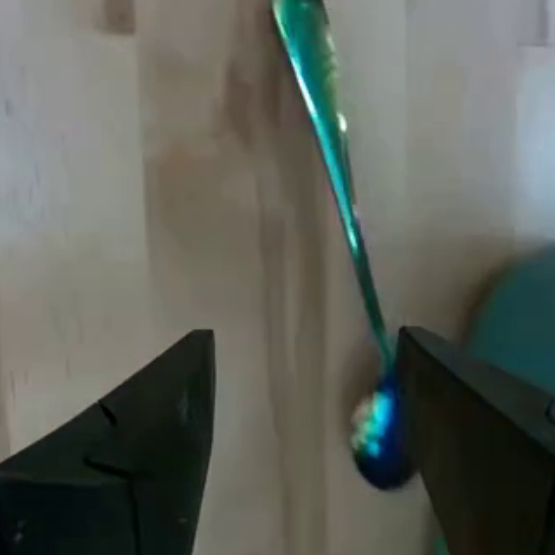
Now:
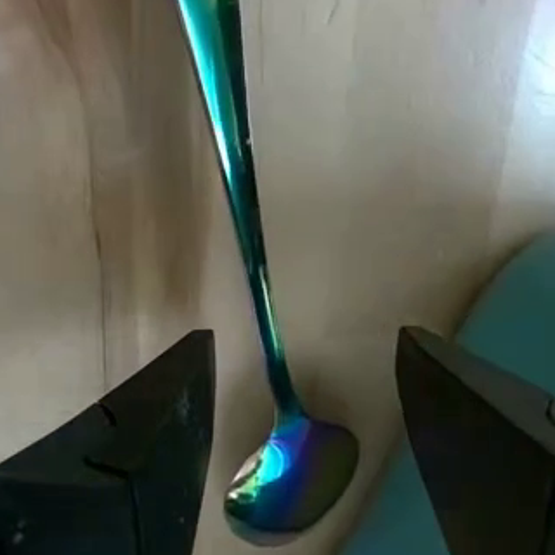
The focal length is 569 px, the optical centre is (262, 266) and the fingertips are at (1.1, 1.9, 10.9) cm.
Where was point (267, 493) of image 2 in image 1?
[379, 443]
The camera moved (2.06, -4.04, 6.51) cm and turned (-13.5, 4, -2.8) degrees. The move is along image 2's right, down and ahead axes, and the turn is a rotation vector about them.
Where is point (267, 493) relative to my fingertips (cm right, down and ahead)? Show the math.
In image 1: (379, 443)
Lens distortion: small
Without the rotation = (379, 443) rotated by (13.5, -4, 2.8) degrees = (329, 307)
Parallax in y = 307 - 493 = -186 px
Pixels from centre = 307 - 266 = 41 px
Depth = (focal length × move down - pixels from centre × move ahead) / parallax = (569 × (-4.04) - 41 × 6.51) / (-186) = (-2298.76 - 266.91) / (-186) = -2565.67 / (-186) = 13.8 cm
Right of the camera = (x - centre x) × depth / focal length = (267 - 262) × 13.8 / 569 = 0.1 cm
Down from the camera = (y - centre y) × depth / focal length = (493 - 266) × 13.8 / 569 = 5.5 cm
From the fingertips = (right, down, depth) - fingertips = (0.1, 5.5, 13.8) - (1.1, 1.9, 10.9) = (-1.0, 3.6, 2.9) cm
Between the fingers? no
